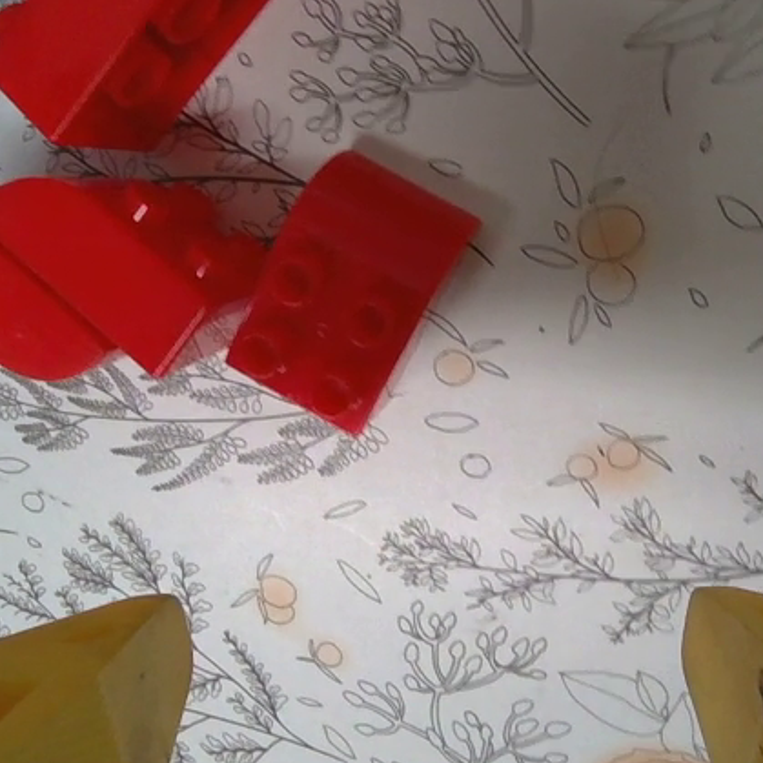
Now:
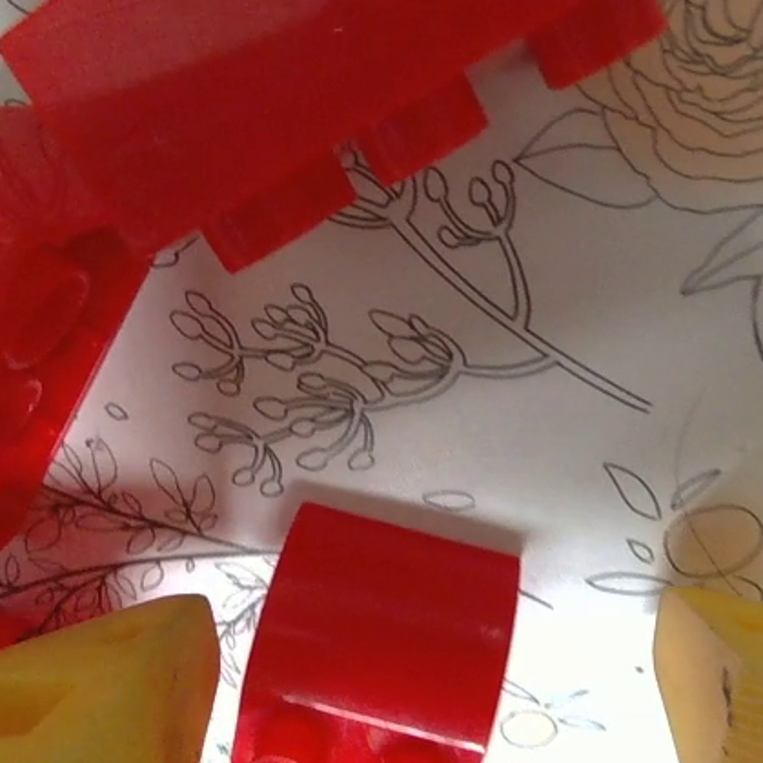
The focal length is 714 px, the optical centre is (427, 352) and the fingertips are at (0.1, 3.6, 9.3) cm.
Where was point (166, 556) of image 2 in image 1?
[241, 177]
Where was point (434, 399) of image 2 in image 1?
[455, 91]
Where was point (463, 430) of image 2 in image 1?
[467, 117]
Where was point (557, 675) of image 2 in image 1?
[485, 326]
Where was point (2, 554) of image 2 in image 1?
[127, 155]
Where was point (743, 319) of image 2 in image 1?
[658, 73]
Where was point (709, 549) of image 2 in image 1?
[606, 238]
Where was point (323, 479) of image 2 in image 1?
[368, 135]
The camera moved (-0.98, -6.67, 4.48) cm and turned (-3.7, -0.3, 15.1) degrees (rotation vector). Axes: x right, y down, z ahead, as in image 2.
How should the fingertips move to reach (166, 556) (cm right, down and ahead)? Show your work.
Match in image 1: (241, 177)
Lens distortion: small
Without the rotation = (241, 177) rotated by (3.7, 0.3, -15.1) degrees = (196, 183)
Disparity in y = 183 - 556 = -373 px
Pixels from centre = 183 - 352 = -169 px
Depth = (focal length · move down - pixels from centre · move ahead) / disparity = (714 · (-6.67) - (-169) · 4.48) / (-373) = (-4762.38 - (-757.12)) / (-373) = -4005.26 / (-373) = 10.7 cm
Right of the camera = (x - centre x) · depth / focal length = (166 - 427) · 10.7 / 714 = -3.9 cm
Down from the camera = (y - centre y) · depth / focal length = (556 - 352) · 10.7 / 714 = 3.1 cm
From the fingertips = (right, down, depth) - fingertips = (-3.9, 3.1, 10.7) - (0.1, 3.6, 9.3) = (-4.0, -0.5, 1.4) cm
Between the fingers? maybe
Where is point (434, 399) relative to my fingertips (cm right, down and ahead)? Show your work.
Match in image 1: (455, 91)
Lens distortion: small
Without the rotation = (455, 91) rotated by (3.7, 0.3, -15.1) degrees = (383, 39)
Disparity in y = 39 - 399 = -360 px
Pixels from centre = 39 - 352 = -313 px
Depth = (focal length · move down - pixels from centre · move ahead) / disparity = (714 · (-6.67) - (-313) · 4.48) / (-360) = (-4762.38 - (-1402.24)) / (-360) = -3360.14 / (-360) = 9.3 cm
Right of the camera = (x - centre x) · depth / focal length = (434 - 427) · 9.3 / 714 = 0.1 cm
Down from the camera = (y - centre y) · depth / focal length = (399 - 352) · 9.3 / 714 = 0.6 cm
From the fingertips = (right, down, depth) - fingertips = (0.1, 0.6, 9.3) - (0.1, 3.6, 9.3) = (0.0, -3.0, 0.0) cm
Between the fingers? no
